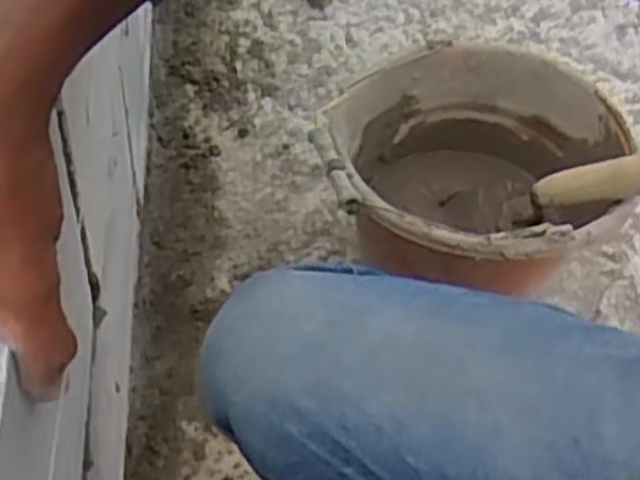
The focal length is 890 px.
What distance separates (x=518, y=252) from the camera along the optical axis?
74.2 centimetres

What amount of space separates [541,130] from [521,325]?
471 millimetres

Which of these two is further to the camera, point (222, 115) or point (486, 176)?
point (222, 115)

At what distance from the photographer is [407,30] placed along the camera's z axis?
1.25 m

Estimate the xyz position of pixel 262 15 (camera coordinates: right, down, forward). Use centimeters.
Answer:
(-8.1, -31.5, 124.4)

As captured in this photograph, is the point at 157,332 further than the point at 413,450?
Yes

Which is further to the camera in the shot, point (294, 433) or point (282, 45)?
point (282, 45)

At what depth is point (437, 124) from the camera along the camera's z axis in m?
0.95

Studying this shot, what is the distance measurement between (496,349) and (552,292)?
1.673ft

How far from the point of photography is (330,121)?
81.3 cm

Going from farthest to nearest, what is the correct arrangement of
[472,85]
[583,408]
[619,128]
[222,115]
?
1. [222,115]
2. [472,85]
3. [619,128]
4. [583,408]

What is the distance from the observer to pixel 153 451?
2.601 feet

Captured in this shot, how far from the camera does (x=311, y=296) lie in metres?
0.52

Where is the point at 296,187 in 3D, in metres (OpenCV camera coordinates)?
(-0.027, -0.061, 1.036)

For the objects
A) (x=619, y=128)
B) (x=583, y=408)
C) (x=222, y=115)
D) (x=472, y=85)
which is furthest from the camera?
(x=222, y=115)

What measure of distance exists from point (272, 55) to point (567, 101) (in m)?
0.44

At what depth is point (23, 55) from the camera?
0.32 m

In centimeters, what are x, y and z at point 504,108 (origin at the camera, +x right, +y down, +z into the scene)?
(19.6, -14.0, 93.9)

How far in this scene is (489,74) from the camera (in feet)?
3.03

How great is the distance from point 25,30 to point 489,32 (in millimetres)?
1034

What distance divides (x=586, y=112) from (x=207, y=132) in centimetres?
44.8

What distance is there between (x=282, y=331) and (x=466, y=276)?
0.43 metres

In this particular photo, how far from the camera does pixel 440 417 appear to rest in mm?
475
